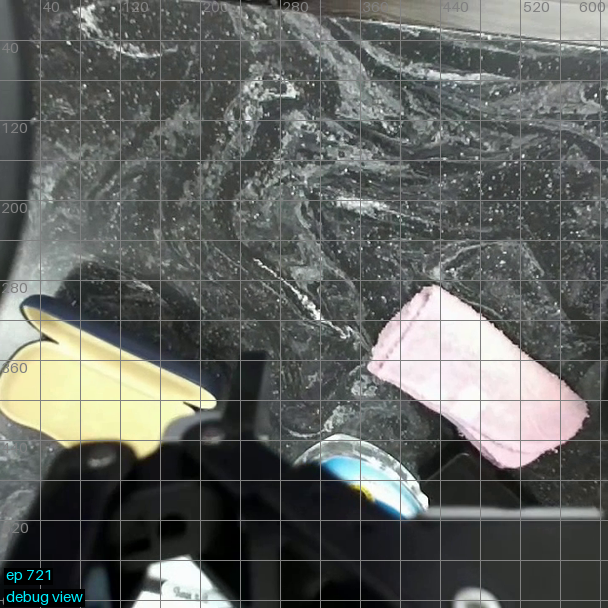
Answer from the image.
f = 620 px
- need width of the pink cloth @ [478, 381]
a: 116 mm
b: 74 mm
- b
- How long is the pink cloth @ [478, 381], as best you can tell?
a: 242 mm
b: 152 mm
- b
